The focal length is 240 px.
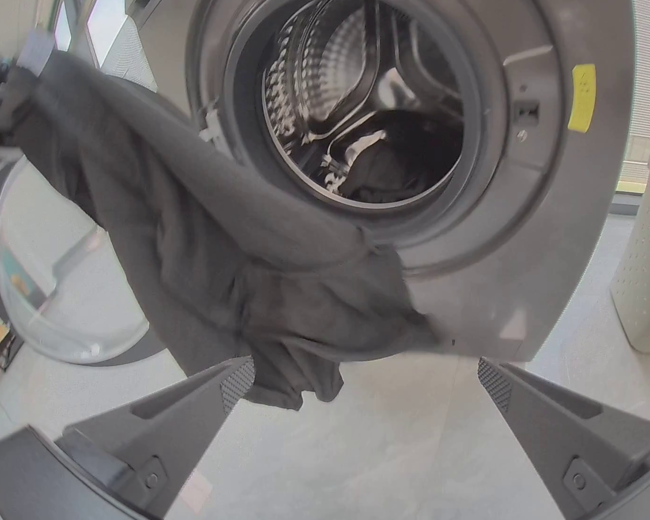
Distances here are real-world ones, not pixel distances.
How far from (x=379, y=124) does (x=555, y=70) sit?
40.2 cm

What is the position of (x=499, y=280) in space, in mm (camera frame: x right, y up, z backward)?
(220, -31, -265)

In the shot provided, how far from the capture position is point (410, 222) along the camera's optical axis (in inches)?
11.23

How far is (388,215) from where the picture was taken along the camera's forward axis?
0.352 m

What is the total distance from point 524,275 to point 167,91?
577 millimetres

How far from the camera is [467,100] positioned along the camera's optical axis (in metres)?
0.157

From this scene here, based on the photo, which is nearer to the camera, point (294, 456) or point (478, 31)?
point (478, 31)

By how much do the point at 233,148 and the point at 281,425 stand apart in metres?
0.536

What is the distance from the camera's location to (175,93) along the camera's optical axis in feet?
0.982

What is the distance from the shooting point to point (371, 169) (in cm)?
40.9

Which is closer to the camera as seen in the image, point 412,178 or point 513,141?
point 513,141

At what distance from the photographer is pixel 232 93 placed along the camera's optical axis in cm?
26.2

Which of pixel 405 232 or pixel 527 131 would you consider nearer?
pixel 527 131

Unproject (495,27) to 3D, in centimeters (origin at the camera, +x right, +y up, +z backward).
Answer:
(12.3, 17.5, -10.7)

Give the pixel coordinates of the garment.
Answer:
[209, 252]

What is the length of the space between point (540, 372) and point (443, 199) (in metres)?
0.431

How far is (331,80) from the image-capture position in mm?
468

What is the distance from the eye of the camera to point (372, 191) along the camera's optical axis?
0.411 meters
